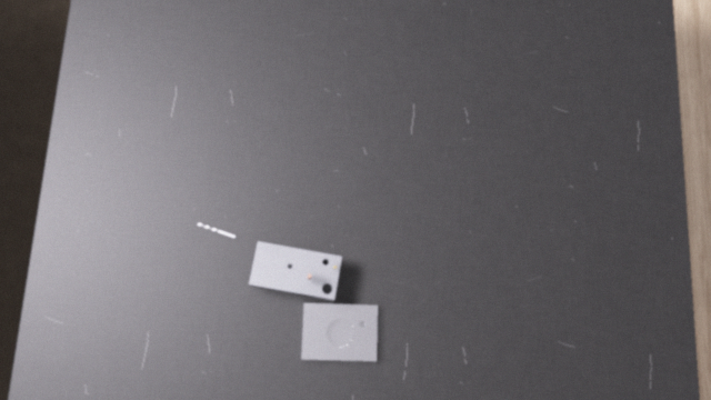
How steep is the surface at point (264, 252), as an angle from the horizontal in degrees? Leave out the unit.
0
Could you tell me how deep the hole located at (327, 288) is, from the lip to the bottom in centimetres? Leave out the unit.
2.4
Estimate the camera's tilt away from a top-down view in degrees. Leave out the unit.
13
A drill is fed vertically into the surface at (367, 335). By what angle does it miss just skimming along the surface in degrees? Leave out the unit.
90
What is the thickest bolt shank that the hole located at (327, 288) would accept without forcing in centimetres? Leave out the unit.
1.6
